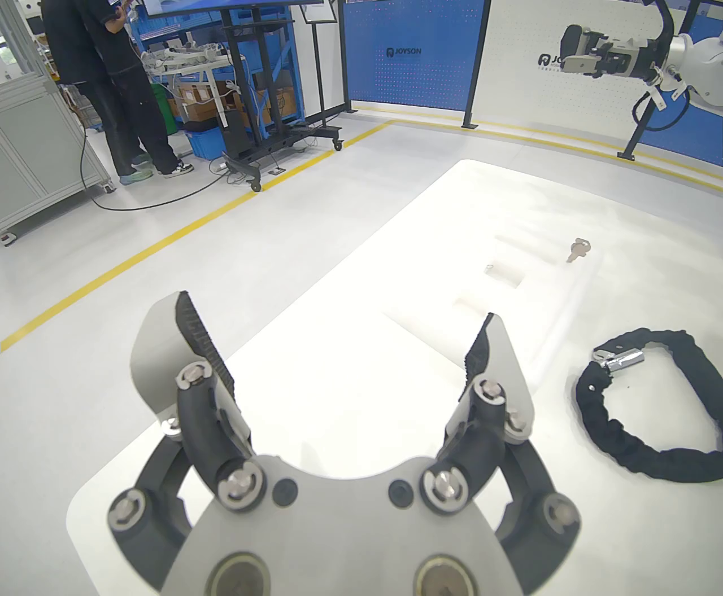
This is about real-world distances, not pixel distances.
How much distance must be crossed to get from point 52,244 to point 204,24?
2.128m

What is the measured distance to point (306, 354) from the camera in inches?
13.37

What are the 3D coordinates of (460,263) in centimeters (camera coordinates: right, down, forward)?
(17.1, -5.8, 40.1)

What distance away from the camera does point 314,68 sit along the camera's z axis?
2754 mm

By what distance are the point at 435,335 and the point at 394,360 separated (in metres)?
0.065

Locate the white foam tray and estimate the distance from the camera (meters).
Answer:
(543, 294), 0.355 meters

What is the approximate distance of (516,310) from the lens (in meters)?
0.341

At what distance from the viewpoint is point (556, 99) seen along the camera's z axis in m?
2.195

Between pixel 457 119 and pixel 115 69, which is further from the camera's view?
pixel 457 119

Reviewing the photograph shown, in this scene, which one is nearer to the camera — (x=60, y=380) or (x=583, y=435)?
(x=583, y=435)

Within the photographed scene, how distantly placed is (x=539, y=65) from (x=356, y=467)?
3288mm

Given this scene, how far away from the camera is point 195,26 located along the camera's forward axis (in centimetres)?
209.9

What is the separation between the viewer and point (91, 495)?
0.240 m

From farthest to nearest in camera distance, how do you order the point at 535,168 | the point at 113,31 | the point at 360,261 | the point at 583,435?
the point at 535,168, the point at 113,31, the point at 360,261, the point at 583,435

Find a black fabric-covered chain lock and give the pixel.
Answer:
[648, 458]

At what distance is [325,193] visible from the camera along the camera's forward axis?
189.5cm

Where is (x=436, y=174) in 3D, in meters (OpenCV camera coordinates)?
(0.690, -0.975, 2.023)

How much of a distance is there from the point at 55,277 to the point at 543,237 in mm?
2254

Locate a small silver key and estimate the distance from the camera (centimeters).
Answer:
(576, 250), 38.1 centimeters

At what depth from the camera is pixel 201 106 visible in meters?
2.275
